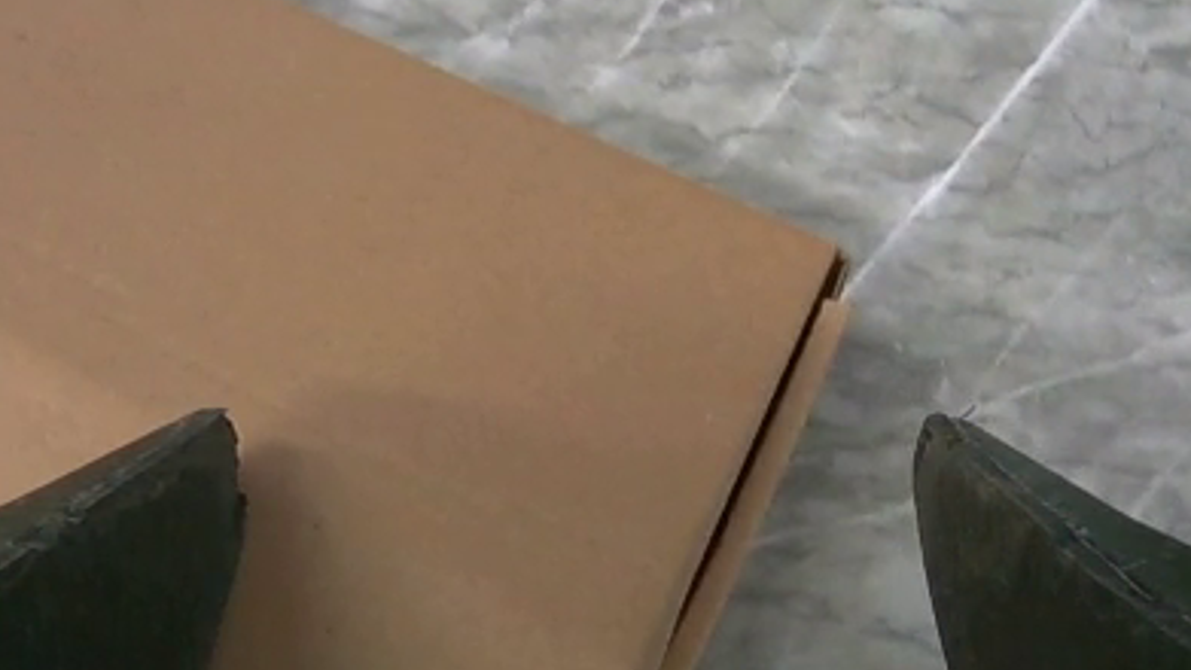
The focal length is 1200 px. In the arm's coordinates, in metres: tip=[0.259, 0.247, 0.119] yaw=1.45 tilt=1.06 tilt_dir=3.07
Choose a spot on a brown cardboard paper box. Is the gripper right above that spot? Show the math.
Brown cardboard paper box: at (50, 190)
Going straight down, the gripper lands at: (590, 453)
Gap right in the image ≈ -0.080 m
Gap up in the image ≈ 0.039 m
Image right, in the arm's axes = (cos(yaw), sin(yaw)) = (cos(1.45), sin(1.45)) = (0.121, 0.993)
Image up, in the arm's axes = (-sin(yaw), cos(yaw)) = (-0.993, 0.121)
Move = gap right * image right + gap up * image up = -0.080 * (0.121, 0.993) + 0.039 * (-0.993, 0.121) = (-0.048, -0.075) m
Goal = tip + move = (0.259, 0.247) + (-0.048, -0.075) = (0.211, 0.172) m
Distance to move = sqrt((-0.048)^2 + (-0.075)^2) = 0.089 m
Lined up (within 0.02 m)? 0.089 >= 0.02, so no
